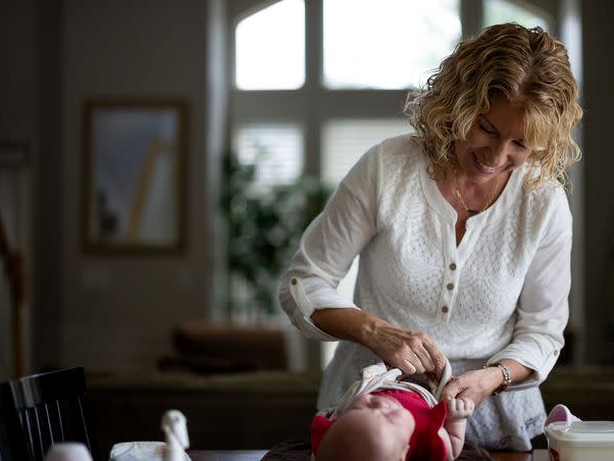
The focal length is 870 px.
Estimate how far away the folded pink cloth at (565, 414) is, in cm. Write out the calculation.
Edges: (545, 424), (581, 420)
Physical size ≈ 5.7 cm
Size in pixels = sqrt((581 - 545)^2 + (424 - 420)^2) = 36 px
Depth = focal length * physical size / size in pixels = 870 * 5.7 / 36 = 137.8 cm
